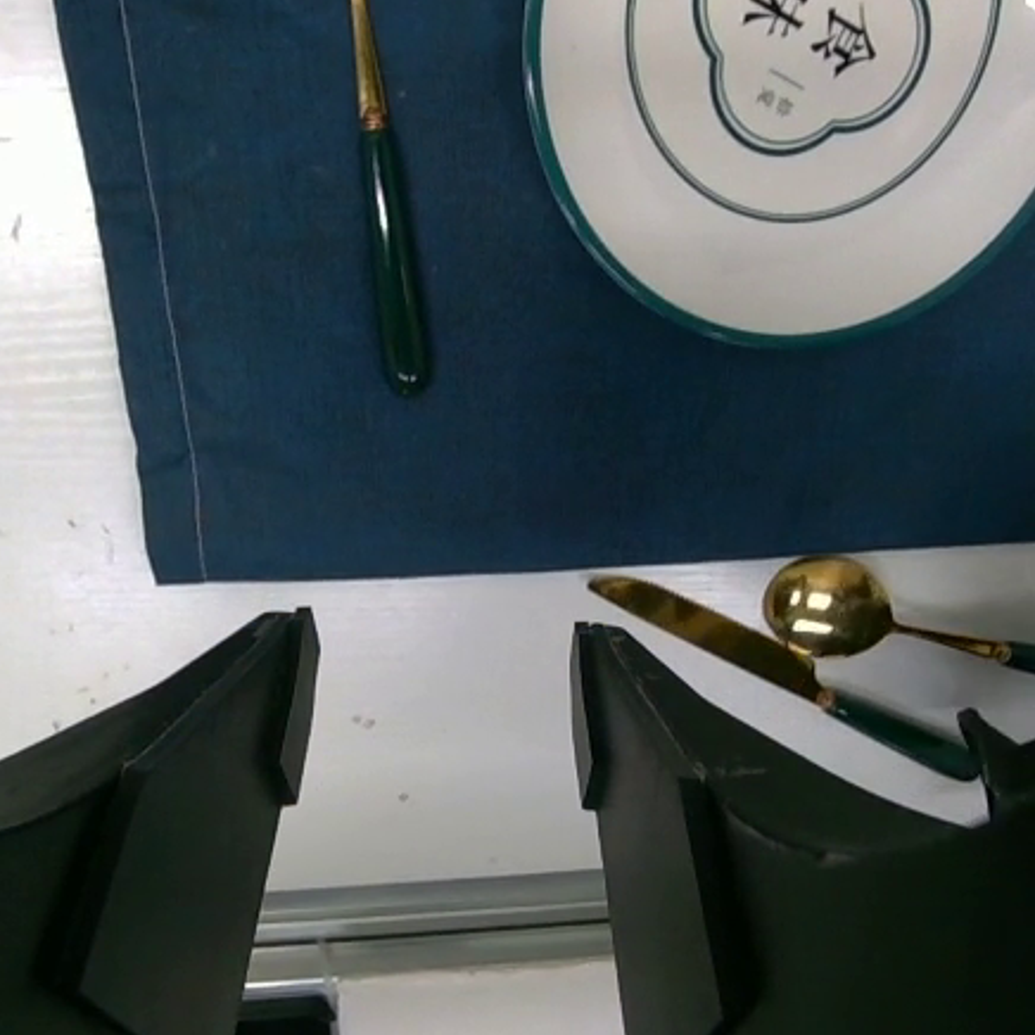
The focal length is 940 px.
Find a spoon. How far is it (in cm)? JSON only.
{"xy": [824, 604], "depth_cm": 36.0}
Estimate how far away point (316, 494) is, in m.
0.328
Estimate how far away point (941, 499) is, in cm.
35.0
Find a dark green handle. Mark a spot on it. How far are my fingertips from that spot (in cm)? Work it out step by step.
Where the fingertips would meet: pixel (436, 640), depth ≈ 14.9 cm
Dark green handle: pixel (397, 302), depth ≈ 30.2 cm
Forward = object depth - fingertip depth = 30.2 - 14.9 = 15.3 cm
Right of the fingertips ≈ -1.9 cm
Down from the fingertips ≈ -9.2 cm
Distance = sqrt(forward^2 + right^2 + down^2) = sqrt(15.3^2 + (-1.9)^2 + (-9.2)^2) = 18.0 cm
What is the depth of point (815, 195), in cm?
30.2
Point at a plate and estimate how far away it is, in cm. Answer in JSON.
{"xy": [789, 145], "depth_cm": 29.6}
